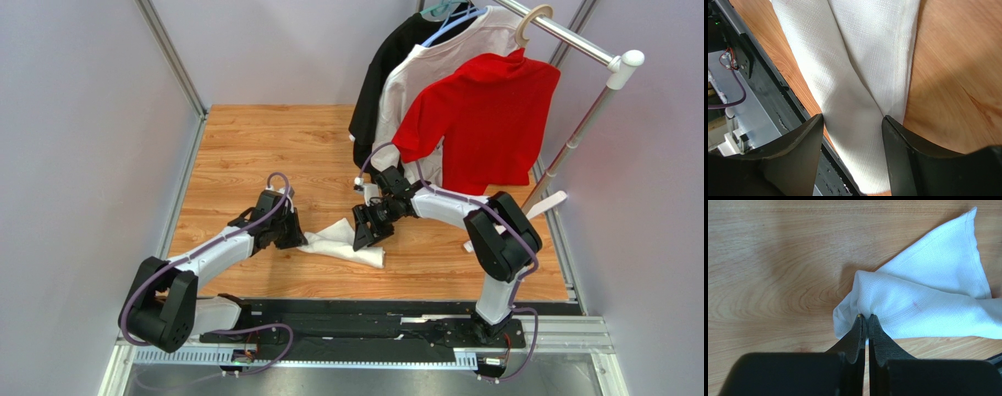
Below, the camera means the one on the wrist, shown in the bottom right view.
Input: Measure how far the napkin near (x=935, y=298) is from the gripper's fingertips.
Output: about 0.068 m
